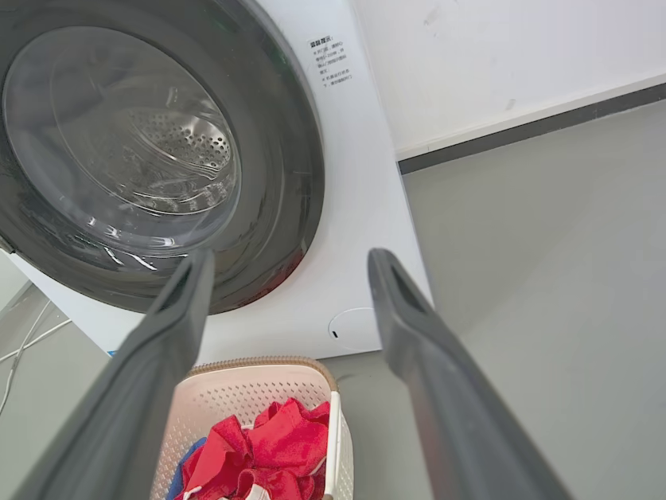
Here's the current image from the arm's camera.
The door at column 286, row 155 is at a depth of 40.4 centimetres.
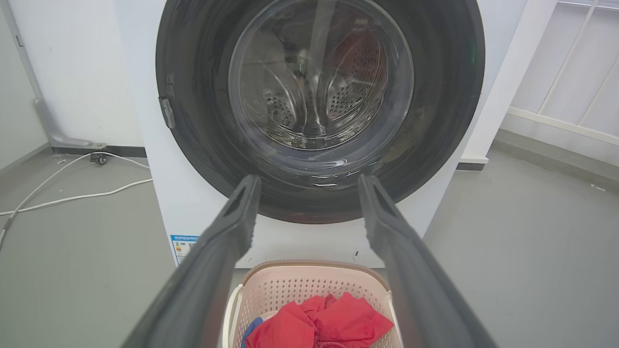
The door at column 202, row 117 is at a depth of 40.3 centimetres.
